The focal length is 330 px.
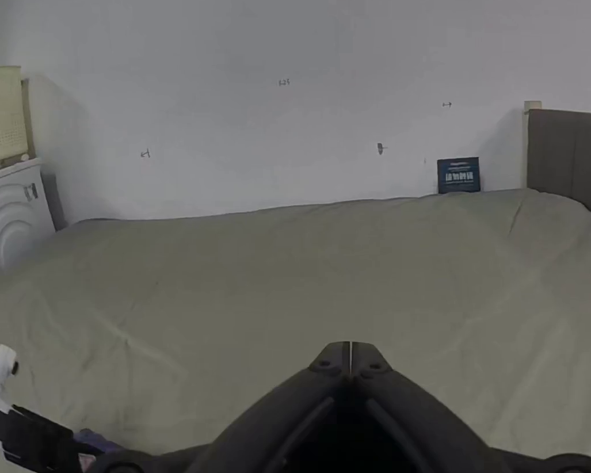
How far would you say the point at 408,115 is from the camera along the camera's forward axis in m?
1.09

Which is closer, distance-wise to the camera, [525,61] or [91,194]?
[525,61]

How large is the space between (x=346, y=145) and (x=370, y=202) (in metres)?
0.23

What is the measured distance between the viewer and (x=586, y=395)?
0.26 meters

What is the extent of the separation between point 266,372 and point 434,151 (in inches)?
40.25

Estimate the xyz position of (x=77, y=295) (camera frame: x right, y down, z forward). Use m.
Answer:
(-0.548, 0.156, 0.710)

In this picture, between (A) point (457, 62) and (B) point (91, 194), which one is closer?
(A) point (457, 62)

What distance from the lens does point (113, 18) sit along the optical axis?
1.09 metres

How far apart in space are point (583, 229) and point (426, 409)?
0.81 metres

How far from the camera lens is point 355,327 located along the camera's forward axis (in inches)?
19.94

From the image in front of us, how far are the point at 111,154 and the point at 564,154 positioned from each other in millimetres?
1760

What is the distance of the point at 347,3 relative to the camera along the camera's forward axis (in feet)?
3.17

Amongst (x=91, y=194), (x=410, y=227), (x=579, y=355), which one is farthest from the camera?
(x=91, y=194)

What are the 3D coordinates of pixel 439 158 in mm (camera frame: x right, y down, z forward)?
(544, -294, 1131)

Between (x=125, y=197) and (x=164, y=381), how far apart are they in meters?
1.17

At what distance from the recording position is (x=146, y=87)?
1185mm

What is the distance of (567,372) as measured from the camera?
30.4 centimetres

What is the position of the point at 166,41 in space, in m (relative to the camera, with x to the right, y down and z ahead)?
(-0.554, -0.754, 1.106)

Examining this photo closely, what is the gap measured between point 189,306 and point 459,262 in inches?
21.82

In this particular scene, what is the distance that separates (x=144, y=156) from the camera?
4.252ft

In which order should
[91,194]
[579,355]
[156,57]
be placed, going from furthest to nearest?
[91,194], [156,57], [579,355]

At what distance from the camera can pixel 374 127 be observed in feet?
3.69
